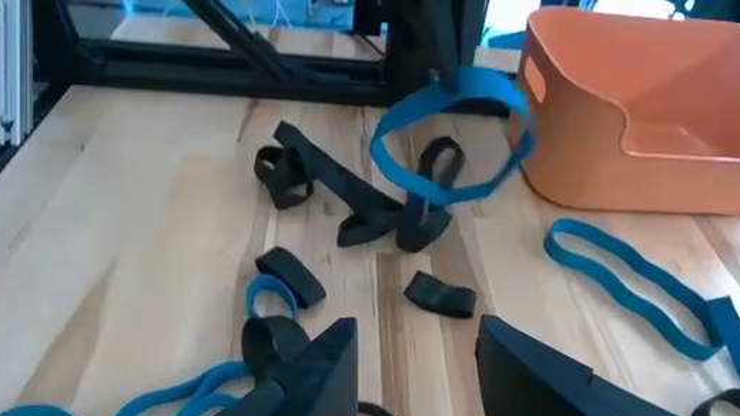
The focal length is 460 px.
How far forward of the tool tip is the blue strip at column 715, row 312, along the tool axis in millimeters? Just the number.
212
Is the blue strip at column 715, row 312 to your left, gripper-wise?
no
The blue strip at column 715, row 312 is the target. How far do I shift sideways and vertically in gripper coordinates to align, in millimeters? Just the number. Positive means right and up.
[241, -105]
